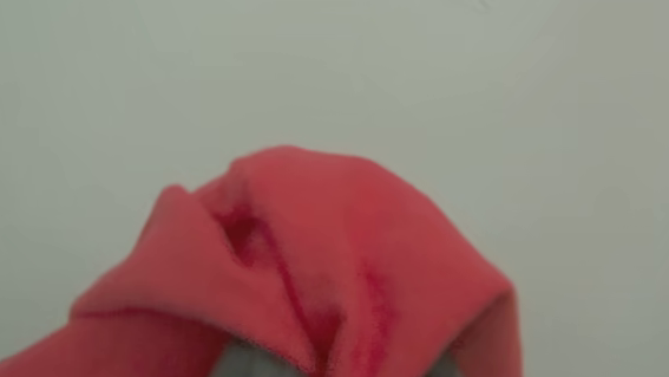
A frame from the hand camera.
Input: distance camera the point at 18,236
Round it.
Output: 52 centimetres
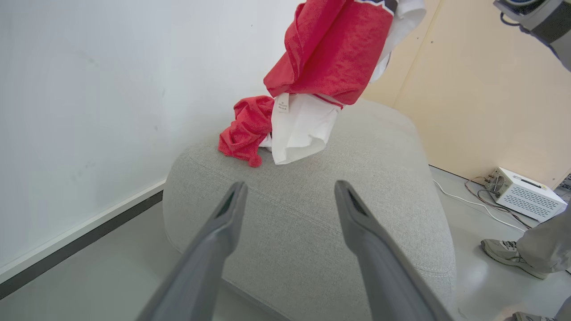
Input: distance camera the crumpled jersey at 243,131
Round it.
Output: 38 centimetres
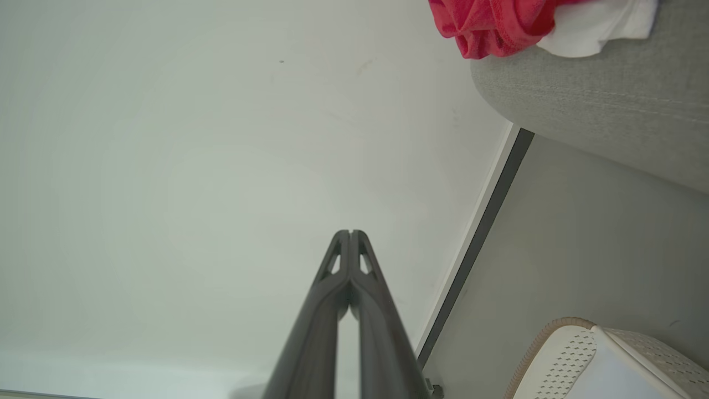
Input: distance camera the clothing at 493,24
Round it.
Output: 19 centimetres
